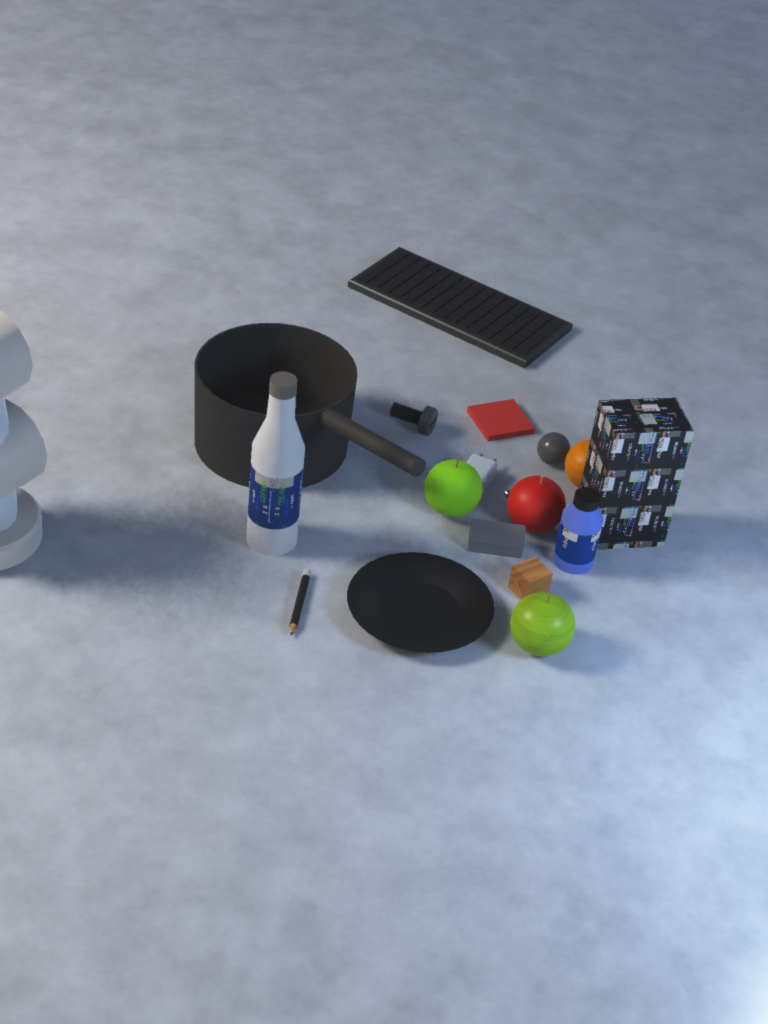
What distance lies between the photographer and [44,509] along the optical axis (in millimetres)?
2048

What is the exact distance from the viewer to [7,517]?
1.953 m

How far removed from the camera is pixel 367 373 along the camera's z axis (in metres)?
2.331

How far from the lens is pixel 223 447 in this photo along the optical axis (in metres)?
2.096

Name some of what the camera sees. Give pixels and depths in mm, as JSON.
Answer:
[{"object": "ball", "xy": [553, 448], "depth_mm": 2184}, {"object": "plate", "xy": [420, 602], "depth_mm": 1981}]

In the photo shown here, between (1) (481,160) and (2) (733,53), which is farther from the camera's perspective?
(2) (733,53)

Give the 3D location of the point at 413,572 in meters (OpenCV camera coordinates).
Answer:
(0.034, 0.070, 2.013)

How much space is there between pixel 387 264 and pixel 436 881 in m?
1.109

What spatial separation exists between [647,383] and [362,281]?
0.435 metres

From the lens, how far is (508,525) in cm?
206.7

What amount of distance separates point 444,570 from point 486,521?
0.309ft

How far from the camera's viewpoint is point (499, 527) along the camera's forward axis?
206.3 cm

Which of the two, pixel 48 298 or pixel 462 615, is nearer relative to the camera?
pixel 462 615

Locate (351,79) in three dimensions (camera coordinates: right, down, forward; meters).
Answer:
(-0.057, -0.755, 3.019)

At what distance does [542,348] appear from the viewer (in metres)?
2.398

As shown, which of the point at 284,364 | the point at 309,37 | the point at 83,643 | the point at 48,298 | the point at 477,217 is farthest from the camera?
the point at 309,37

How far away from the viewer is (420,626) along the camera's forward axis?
76.75 inches

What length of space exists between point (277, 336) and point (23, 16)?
1.212 m
